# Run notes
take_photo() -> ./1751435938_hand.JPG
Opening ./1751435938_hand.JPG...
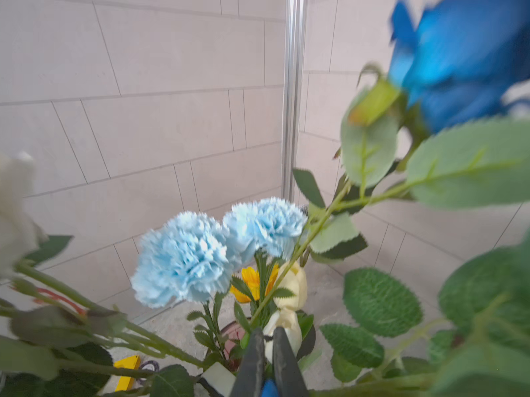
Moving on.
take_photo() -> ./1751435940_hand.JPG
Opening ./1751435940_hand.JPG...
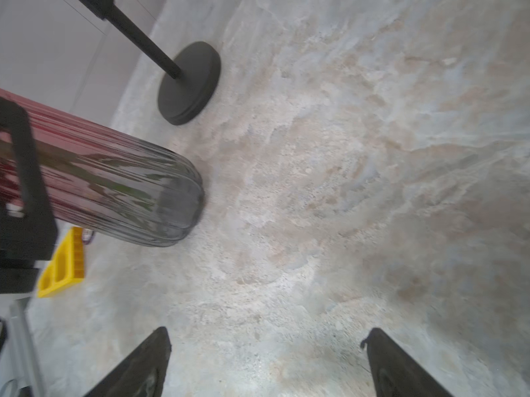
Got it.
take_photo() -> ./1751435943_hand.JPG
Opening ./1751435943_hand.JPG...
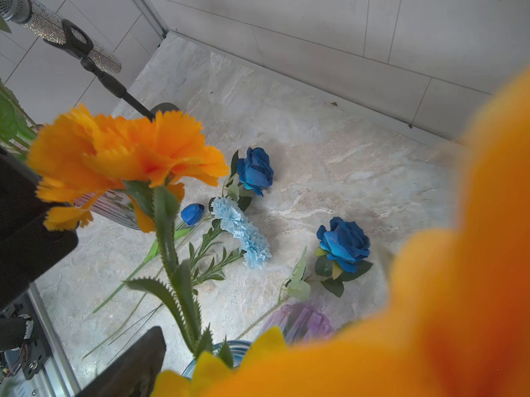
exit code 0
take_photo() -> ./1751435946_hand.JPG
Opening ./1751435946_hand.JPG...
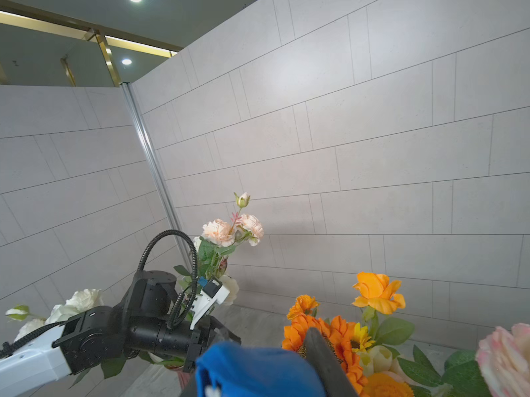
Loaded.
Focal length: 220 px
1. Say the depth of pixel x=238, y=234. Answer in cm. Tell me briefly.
About 51.6 cm.
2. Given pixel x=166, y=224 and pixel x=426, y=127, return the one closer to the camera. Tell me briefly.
Pixel x=426, y=127 is closer to the camera.
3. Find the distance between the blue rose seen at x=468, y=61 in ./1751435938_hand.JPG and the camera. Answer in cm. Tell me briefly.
Close to 8.1 cm.
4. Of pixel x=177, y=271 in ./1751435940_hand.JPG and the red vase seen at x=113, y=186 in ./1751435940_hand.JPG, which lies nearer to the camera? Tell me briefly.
The red vase seen at x=113, y=186 in ./1751435940_hand.JPG is closer to the camera.
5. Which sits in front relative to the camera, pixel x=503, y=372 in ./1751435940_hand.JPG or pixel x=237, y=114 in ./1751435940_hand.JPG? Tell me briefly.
Pixel x=503, y=372 in ./1751435940_hand.JPG is in front.
